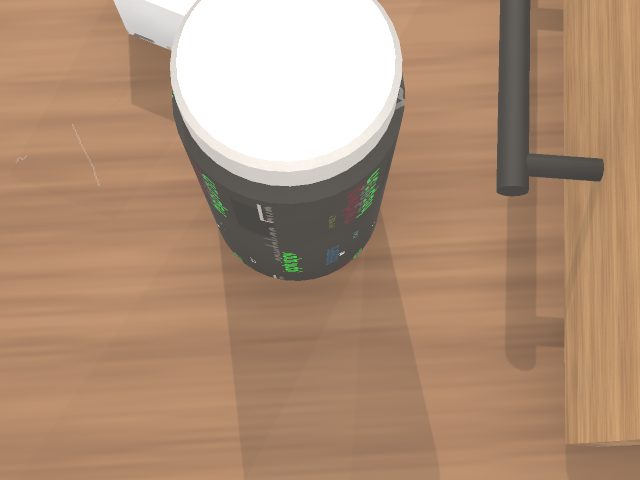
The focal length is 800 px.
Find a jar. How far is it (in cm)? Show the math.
Location: (290, 125)
Endpoints: (181, 140), (396, 140)
Span in the image = 396 - 181 = 215 px
Actual span ≈ 5.9 cm
Depth = focal length × actual span / span in the image = 800 × 5.9 / 215 = 22.0 cm
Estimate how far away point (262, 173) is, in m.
0.204
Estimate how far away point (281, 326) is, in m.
0.313
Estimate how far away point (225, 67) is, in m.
0.206
